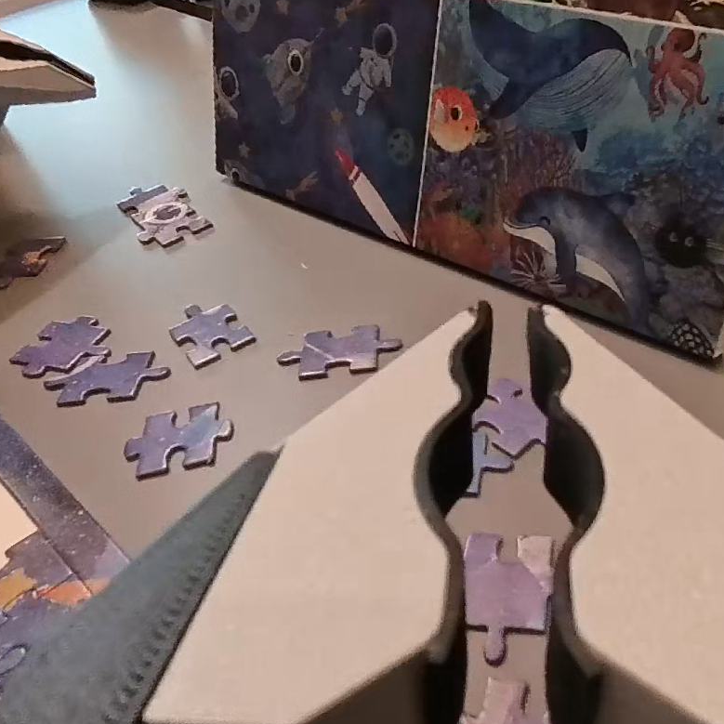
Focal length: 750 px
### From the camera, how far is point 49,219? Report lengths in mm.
Around 454mm.

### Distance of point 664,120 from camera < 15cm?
No.

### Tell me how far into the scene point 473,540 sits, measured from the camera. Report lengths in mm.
Close to 232mm.

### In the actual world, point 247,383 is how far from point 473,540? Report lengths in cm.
It comes to 12.3cm.

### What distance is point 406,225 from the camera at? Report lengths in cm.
Roughly 35.5cm.

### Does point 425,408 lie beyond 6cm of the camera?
Yes.

